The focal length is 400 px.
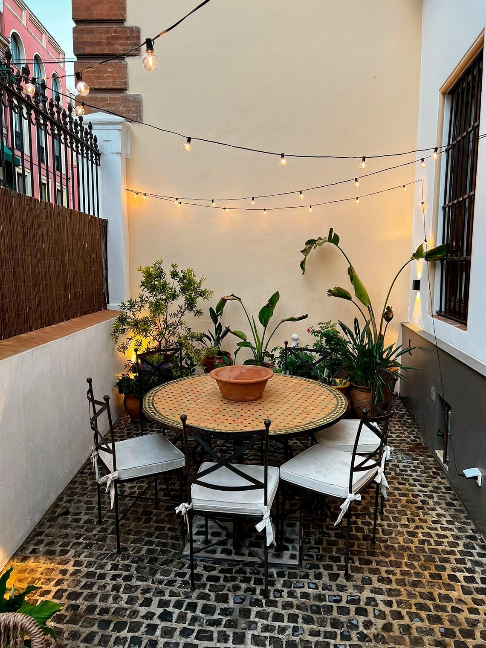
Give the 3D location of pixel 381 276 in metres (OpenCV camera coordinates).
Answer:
(1.83, -0.63, 5.34)

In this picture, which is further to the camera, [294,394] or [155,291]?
[155,291]

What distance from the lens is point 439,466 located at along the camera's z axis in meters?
3.52

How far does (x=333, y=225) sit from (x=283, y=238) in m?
0.67

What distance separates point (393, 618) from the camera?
1996 millimetres

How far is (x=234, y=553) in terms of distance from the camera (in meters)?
2.48

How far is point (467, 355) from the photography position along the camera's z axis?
3121 mm

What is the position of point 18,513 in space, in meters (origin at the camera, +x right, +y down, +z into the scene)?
(-1.38, 1.16, 2.48)

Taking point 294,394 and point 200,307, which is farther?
point 200,307

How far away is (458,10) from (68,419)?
189 inches

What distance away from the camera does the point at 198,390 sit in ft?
10.2

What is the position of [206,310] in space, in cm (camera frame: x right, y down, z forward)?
(-50, -18, 553)

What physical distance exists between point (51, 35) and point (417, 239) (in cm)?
1598

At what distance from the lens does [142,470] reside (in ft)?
8.21

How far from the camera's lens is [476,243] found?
9.89 feet

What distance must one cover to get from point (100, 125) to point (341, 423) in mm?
4355

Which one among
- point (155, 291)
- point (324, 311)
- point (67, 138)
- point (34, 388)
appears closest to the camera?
point (34, 388)

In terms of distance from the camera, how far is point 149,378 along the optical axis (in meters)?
4.39

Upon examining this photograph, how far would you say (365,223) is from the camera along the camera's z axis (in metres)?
5.27

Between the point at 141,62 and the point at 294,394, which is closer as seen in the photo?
the point at 294,394

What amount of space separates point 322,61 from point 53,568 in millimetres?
5804

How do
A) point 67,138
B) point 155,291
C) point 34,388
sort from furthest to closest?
point 155,291, point 67,138, point 34,388

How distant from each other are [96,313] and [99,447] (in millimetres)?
2310
